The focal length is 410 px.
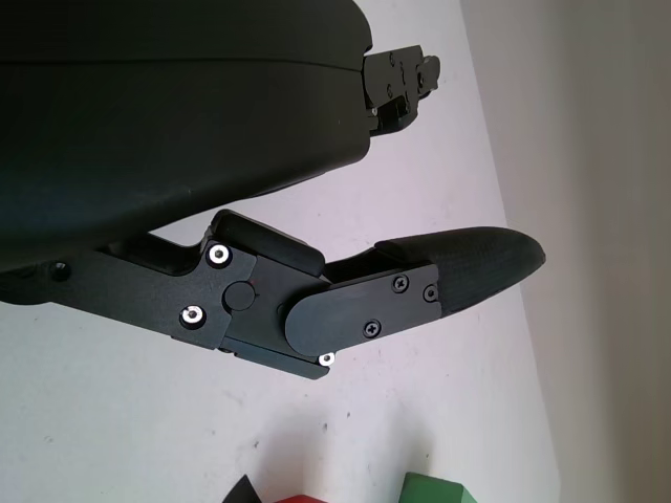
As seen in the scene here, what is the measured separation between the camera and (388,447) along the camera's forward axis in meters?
0.264

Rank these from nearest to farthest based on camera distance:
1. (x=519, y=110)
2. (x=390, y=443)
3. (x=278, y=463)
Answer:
(x=278, y=463)
(x=390, y=443)
(x=519, y=110)

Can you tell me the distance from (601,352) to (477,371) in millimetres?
248

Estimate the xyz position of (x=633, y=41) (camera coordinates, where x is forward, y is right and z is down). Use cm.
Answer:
(36.4, 26.7, -18.4)

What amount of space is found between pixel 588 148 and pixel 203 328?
456mm

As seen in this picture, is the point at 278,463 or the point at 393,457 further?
the point at 393,457

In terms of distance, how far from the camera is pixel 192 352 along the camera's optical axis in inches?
6.56

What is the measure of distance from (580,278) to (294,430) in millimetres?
416

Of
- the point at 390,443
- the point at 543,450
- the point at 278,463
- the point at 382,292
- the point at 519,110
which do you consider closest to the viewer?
the point at 382,292

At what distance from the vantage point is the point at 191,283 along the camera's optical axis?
74 millimetres

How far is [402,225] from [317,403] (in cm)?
13.4

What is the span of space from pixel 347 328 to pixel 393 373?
198mm

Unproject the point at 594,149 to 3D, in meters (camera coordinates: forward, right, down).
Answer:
(0.414, 0.264, -0.100)

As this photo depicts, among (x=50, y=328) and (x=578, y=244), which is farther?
(x=578, y=244)

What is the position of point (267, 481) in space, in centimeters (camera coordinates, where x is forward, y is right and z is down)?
(19.1, -3.1, 11.0)

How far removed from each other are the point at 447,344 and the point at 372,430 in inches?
4.21

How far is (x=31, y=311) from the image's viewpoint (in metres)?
0.128

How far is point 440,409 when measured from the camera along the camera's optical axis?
0.318 meters

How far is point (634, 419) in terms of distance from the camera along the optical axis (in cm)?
54.1

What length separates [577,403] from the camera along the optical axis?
561 mm

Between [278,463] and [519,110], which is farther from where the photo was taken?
[519,110]

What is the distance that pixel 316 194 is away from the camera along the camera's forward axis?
22.5 centimetres

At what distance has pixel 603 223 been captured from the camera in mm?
442
